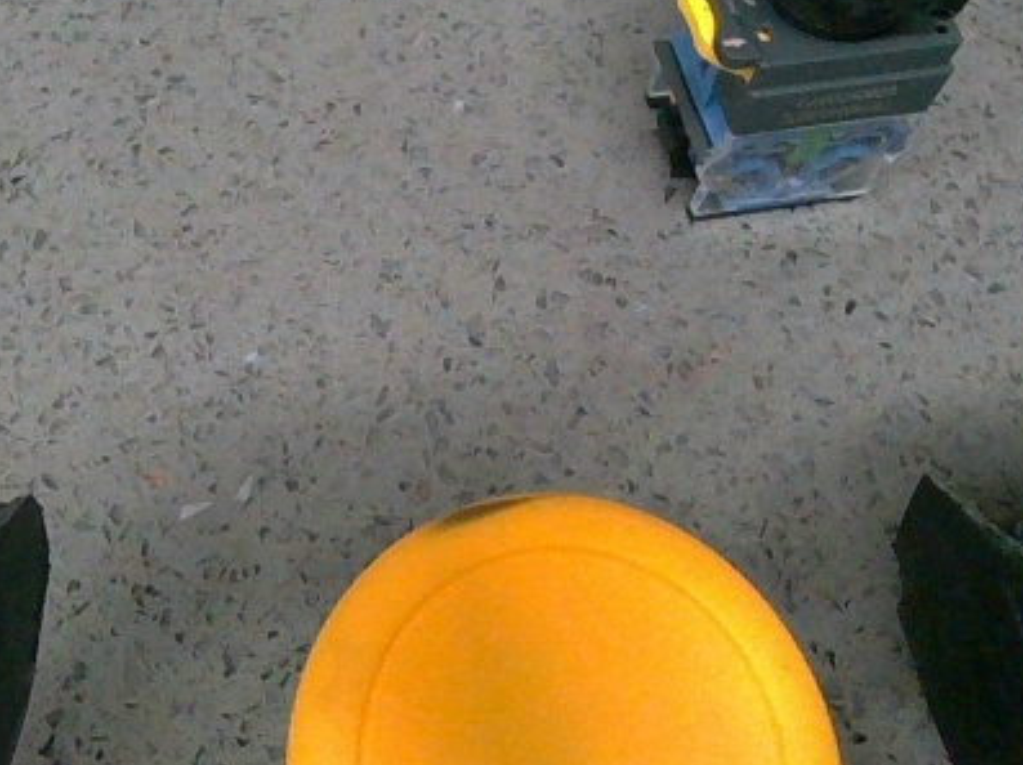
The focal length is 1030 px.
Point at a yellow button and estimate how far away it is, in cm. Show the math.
Location: (557, 714)
Edge pixels: (297, 701), (823, 701)
Size in the image = 823 - 297 = 526 px
Actual size ≈ 3.9 cm
Distance = focal length * actual size / size in the image = 1030 * 3.9 / 526 = 7.6 cm
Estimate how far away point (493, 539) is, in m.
0.080
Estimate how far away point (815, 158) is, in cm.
16.7
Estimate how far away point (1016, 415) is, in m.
0.158
